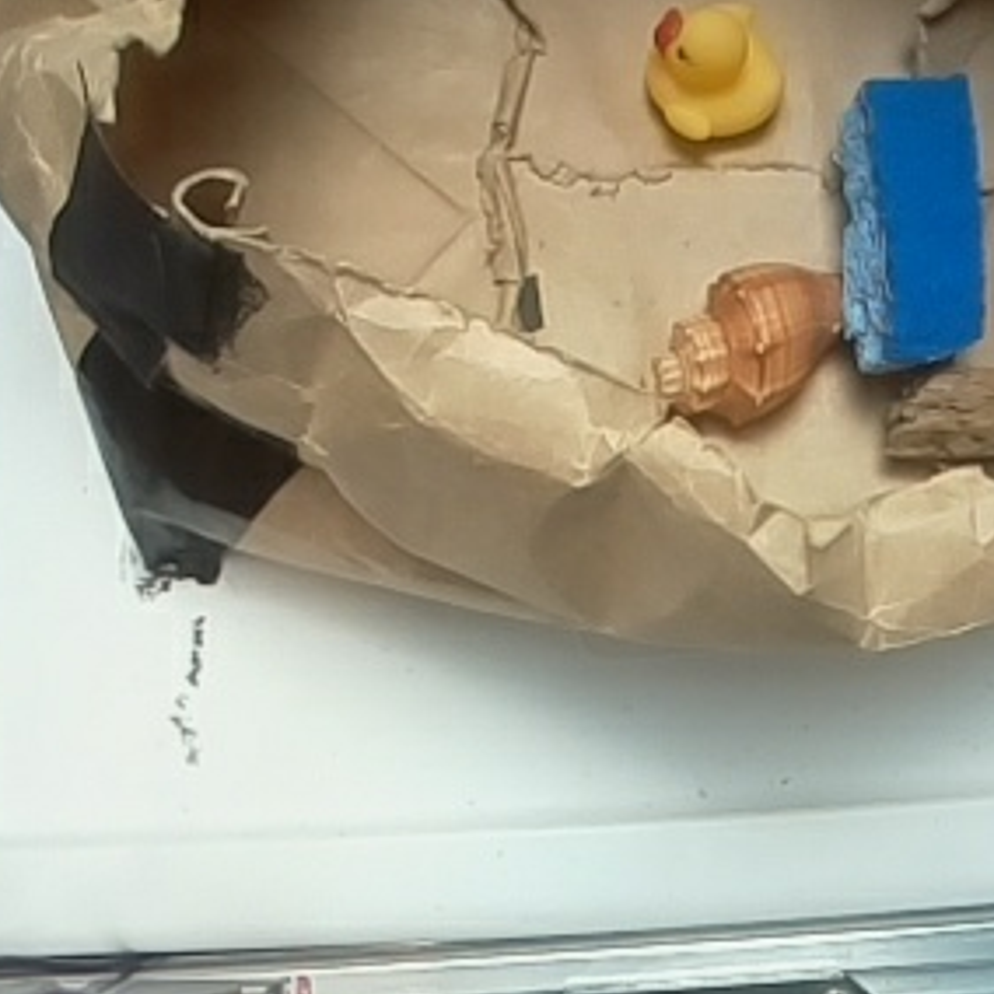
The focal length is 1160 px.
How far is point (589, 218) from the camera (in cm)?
28.9
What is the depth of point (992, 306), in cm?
28.3
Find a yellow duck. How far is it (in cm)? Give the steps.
Position in the image: (715, 82)
Edges: (703, 7), (724, 138)
Size in pixels = √((724 - 703)² + (138 - 7)²) = 133 px
Physical size ≈ 3.0 cm
Depth = focal length × physical size / size in pixels = 1160 × 3.0 / 133 = 26.2 cm
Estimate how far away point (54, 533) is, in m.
0.291
